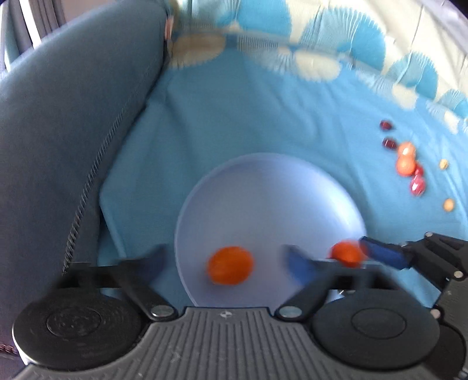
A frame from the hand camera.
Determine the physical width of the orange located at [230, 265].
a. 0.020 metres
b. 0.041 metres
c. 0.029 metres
b. 0.041 metres
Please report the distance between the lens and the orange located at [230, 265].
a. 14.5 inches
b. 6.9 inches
b. 6.9 inches
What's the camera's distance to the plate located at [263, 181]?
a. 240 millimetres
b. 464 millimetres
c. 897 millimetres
a. 240 millimetres
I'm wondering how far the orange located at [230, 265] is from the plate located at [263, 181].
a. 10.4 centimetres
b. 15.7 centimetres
a. 10.4 centimetres
